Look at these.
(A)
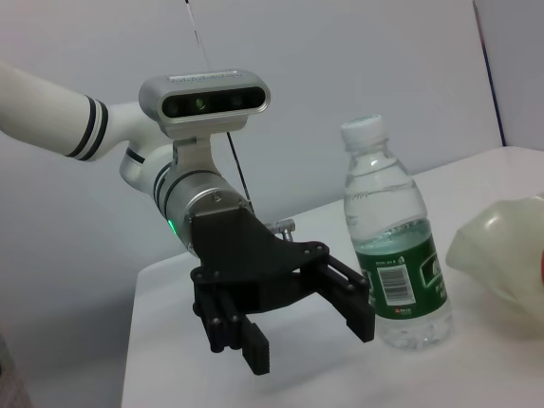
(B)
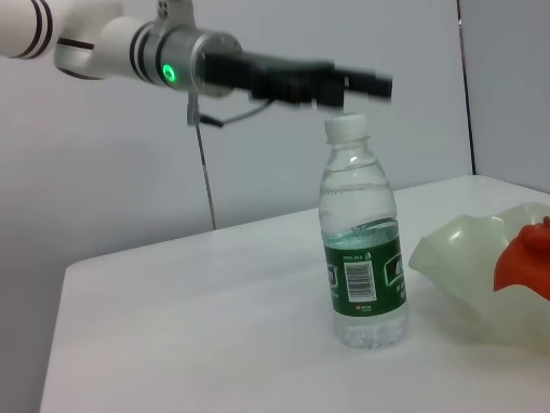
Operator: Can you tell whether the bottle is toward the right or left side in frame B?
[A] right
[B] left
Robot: [A]
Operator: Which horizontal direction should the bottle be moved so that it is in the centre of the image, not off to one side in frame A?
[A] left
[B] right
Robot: [A]
